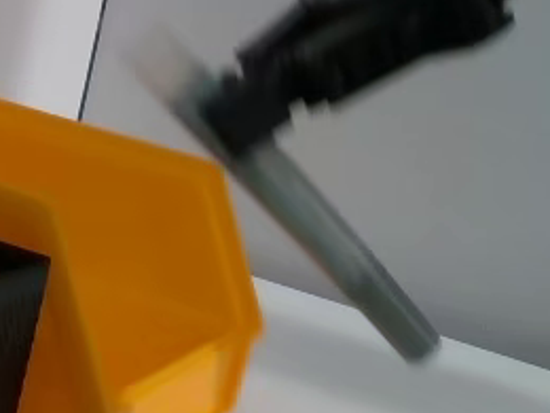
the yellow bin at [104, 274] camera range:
55 cm.
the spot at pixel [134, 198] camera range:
54 cm.
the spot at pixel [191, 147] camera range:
90 cm.
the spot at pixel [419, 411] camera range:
67 cm.
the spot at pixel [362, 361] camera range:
73 cm.
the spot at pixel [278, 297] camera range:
82 cm.
